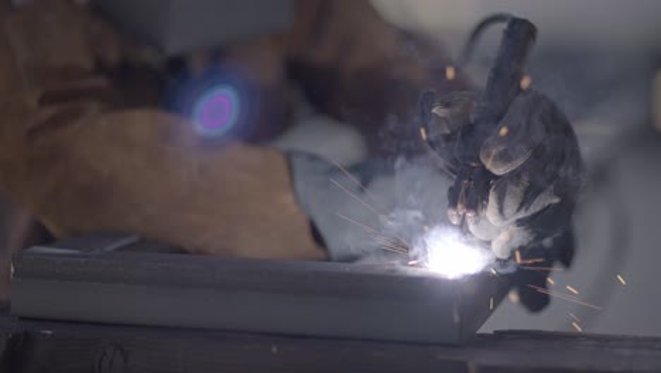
Give me the range from the camera to pixel (240,232). 152 centimetres.
From the camera, how far is the metal workpiece? 117 centimetres.
Does pixel (69,290) appear deeper in the image than pixel (372,101)? No.
Give the depth of the black welding glove located at (517,181) relative to the camera. 122 centimetres.
Determine whether pixel (64,304) is located at a distance greater than 200 centimetres from the camera. No.
